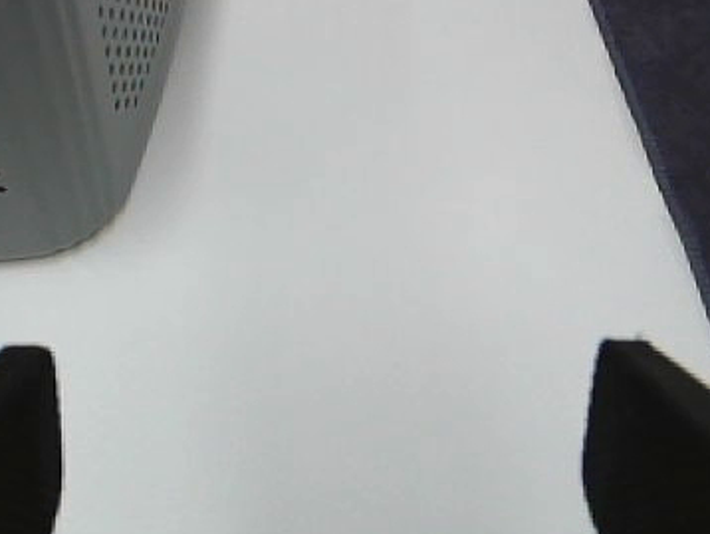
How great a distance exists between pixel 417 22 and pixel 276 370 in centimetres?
21.7

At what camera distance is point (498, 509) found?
37.5 centimetres

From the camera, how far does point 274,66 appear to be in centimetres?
49.5

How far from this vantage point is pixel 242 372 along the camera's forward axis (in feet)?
1.313

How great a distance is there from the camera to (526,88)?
0.493 meters

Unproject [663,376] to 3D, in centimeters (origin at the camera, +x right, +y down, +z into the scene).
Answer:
(3.3, 1.1, 10.9)

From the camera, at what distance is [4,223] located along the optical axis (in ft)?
1.294

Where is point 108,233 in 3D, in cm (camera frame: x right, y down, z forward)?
(-11.0, -1.5, 43.4)

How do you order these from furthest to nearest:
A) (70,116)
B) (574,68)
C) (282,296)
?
(574,68) → (282,296) → (70,116)

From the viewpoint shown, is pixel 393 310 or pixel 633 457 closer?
pixel 633 457

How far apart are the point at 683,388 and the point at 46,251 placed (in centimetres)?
35.4

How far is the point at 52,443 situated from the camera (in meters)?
0.119

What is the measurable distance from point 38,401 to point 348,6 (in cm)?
43.9

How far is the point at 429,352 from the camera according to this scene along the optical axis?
0.409 m

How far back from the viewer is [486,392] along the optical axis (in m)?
0.401

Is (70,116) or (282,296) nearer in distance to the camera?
(70,116)

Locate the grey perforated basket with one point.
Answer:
(6, 82)

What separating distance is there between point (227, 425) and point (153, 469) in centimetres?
3.1
